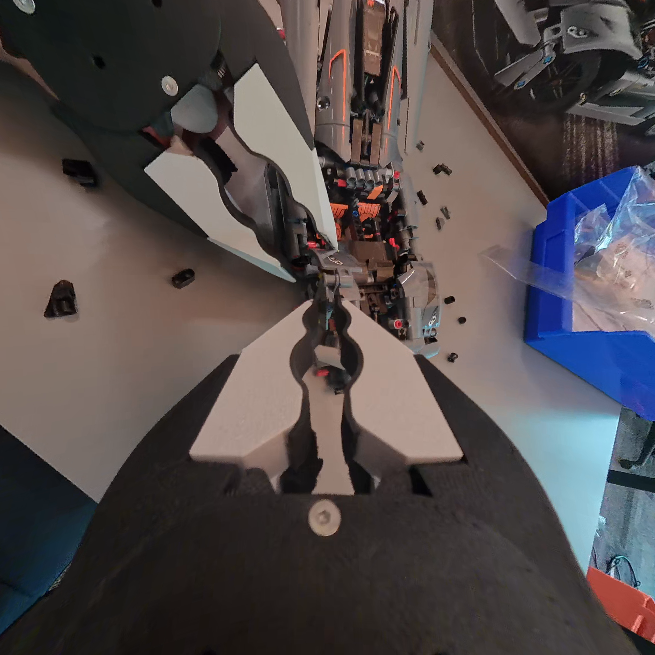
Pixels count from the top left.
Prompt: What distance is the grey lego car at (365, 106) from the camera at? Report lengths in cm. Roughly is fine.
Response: It's about 19 centimeters away.

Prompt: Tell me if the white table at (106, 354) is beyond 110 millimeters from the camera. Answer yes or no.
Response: Yes

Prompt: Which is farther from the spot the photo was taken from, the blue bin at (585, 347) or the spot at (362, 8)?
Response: The blue bin at (585, 347) is further.

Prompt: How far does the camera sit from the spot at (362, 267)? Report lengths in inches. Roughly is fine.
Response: Close to 8 inches.

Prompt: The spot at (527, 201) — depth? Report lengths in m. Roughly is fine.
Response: About 0.40 meters from the camera.

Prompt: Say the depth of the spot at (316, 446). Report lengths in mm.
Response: Approximately 205 millimeters.

